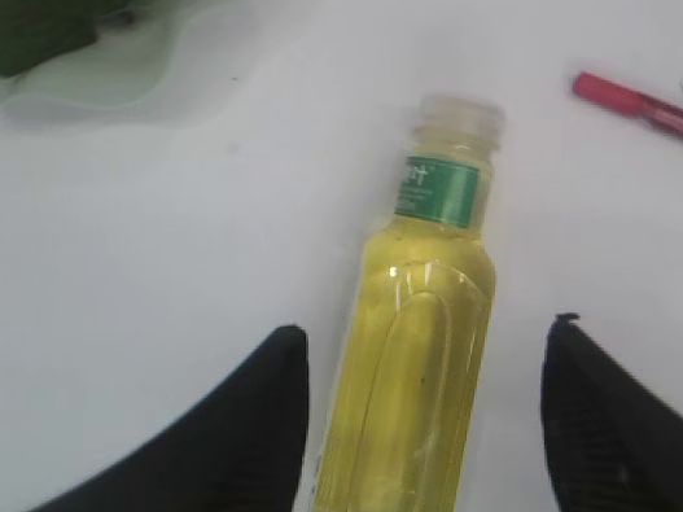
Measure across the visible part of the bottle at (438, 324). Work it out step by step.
Physical size ≈ 5.8 cm
Endpoints: (353, 309), (486, 334)
Apparent size = √((486 - 353)² + (334 - 309)²) = 135 px
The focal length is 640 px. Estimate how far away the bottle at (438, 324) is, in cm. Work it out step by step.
Distance from the camera = focal length · physical size / apparent size = 640 · 5.8 / 135 = 27.5 cm
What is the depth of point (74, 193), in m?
0.315
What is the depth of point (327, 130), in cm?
32.3
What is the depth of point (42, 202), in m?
0.314
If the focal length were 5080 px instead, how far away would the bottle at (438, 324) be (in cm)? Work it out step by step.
Distance from the camera = focal length · physical size / apparent size = 5080 · 5.8 / 135 = 218.3 cm
